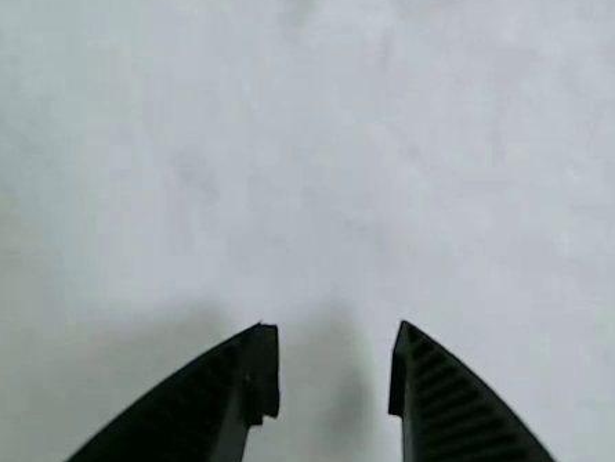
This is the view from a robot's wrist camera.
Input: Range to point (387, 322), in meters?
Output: Somewhere near 0.139m.
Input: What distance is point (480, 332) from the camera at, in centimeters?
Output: Around 13.6cm.
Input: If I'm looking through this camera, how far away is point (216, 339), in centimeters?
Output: Depth: 14.2cm.
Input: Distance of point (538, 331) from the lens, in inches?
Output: 5.3in from the camera.
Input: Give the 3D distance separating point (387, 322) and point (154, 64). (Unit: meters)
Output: roughly 0.084m
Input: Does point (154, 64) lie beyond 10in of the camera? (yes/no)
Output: no
